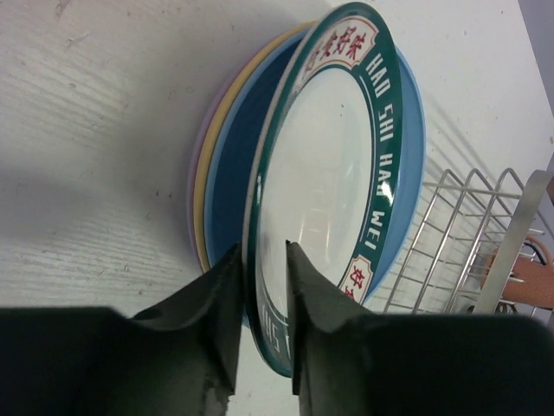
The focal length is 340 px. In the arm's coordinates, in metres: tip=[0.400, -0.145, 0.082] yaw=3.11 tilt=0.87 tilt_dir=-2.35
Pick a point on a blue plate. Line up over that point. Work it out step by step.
Blue plate: pixel (239, 134)
Going straight down, the gripper lands at: (196, 230)
Offset right in the image ≈ 0.008 m
Offset up in the image ≈ 0.055 m
Image right, in the arm's axes = (cos(yaw), sin(yaw)) = (cos(3.11), sin(3.11)) = (-1.000, 0.032)
Image up, in the arm's axes = (-sin(yaw), cos(yaw)) = (-0.032, -1.000)
Move = offset right × image right + offset up × image up = 0.008 × (-1.000, 0.032) + 0.055 × (-0.032, -1.000) = (-0.010, -0.055) m
New position = tip + move = (0.400, -0.145) + (-0.010, -0.055) = (0.390, -0.200) m
Distance to move = √((-0.010)² + (-0.055)²) = 0.056 m
Lined up to begin with (within 0.02 m)? 0.056 ≥ 0.02, so no
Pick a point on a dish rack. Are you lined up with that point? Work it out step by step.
Dish rack: pixel (473, 217)
Going straight down, the gripper lands at: (196, 230)
Offset right in the image ≈ 0.424 m
Offset up in the image ≈ -0.064 m, after correcting for the viewing angle (in raw pixels, the point is above the landing spot)
Image right, in the arm's axes = (cos(yaw), sin(yaw)) = (cos(3.11), sin(3.11)) = (-1.000, 0.032)
Image up, in the arm's axes = (-sin(yaw), cos(yaw)) = (-0.032, -1.000)
Move = offset right × image right + offset up × image up = 0.424 × (-1.000, 0.032) + (-0.064) × (-0.032, -1.000) = (-0.422, 0.078) m
New position = tip + move = (0.400, -0.145) + (-0.422, 0.078) = (-0.022, -0.067) m
Distance to move = √((-0.422)² + 0.078²) = 0.429 m
Lined up (within 0.02 m)? 0.429 ≥ 0.02, so no
